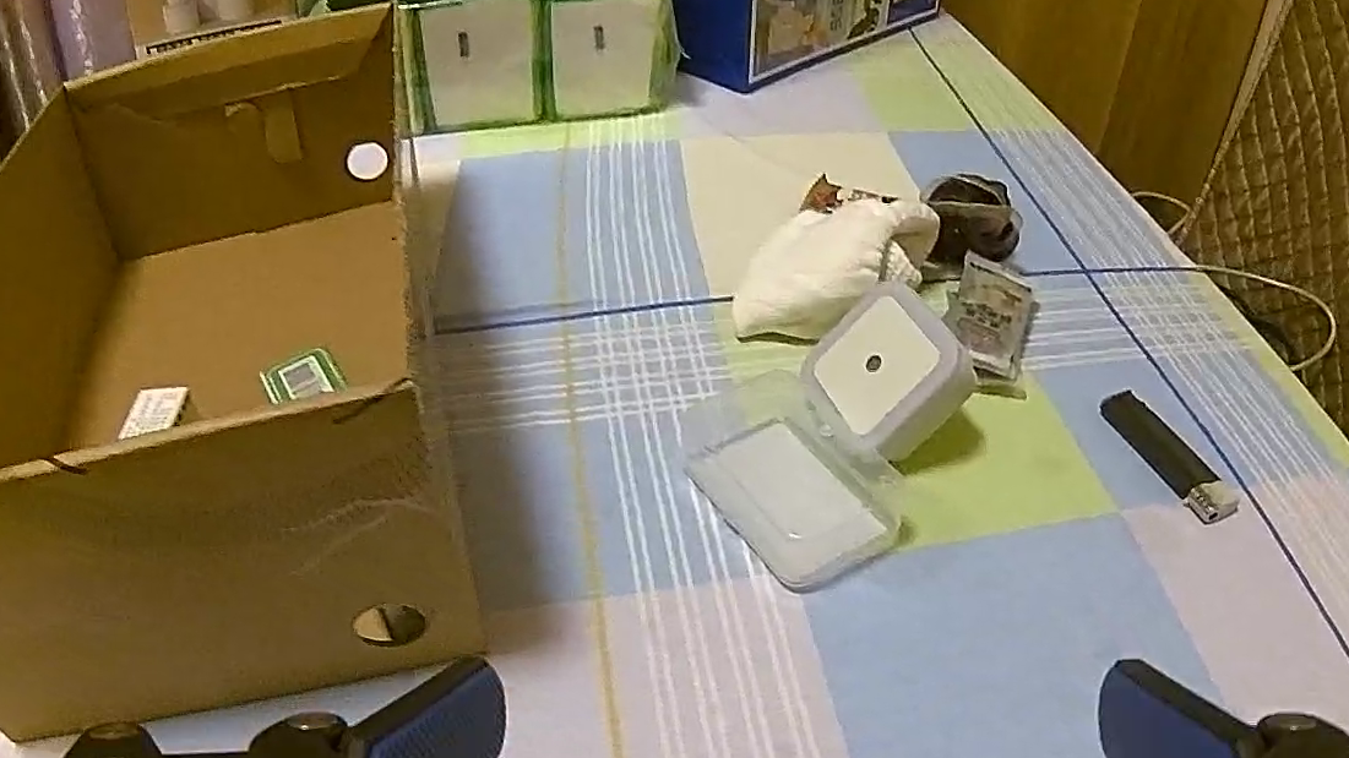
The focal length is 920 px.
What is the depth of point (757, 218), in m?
0.52
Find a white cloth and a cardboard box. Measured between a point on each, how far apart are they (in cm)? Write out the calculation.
White cloth: at (817, 262), depth ~ 43.2 cm
Cardboard box: at (178, 223), depth ~ 44.7 cm
Difference across the image ~ 38.8 cm
Depth difference = 44.7 - 43.2 = 1.5 cm
Straight-line distance = sqrt(difference across the image**2 + depth difference**2) = sqrt(38.8**2 + 1.5**2) = 38.8 cm
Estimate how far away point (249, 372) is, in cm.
39.5
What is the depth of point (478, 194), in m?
0.52
